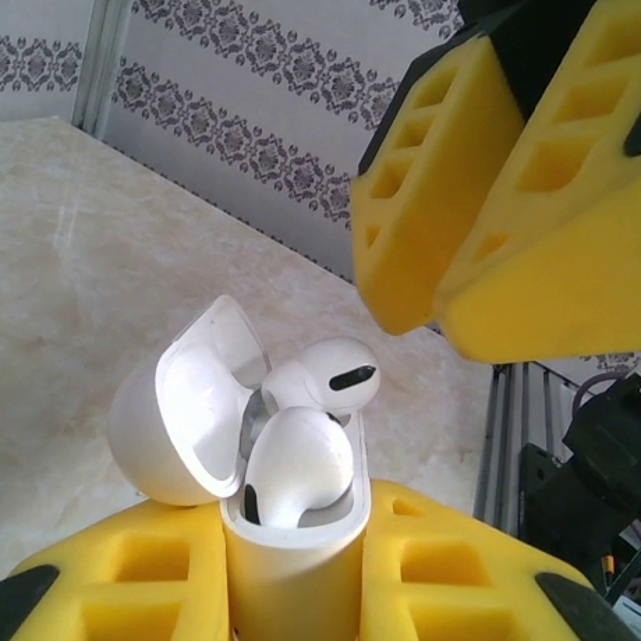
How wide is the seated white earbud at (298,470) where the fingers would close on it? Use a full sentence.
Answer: The width of the seated white earbud at (298,470) is 0.015 m.
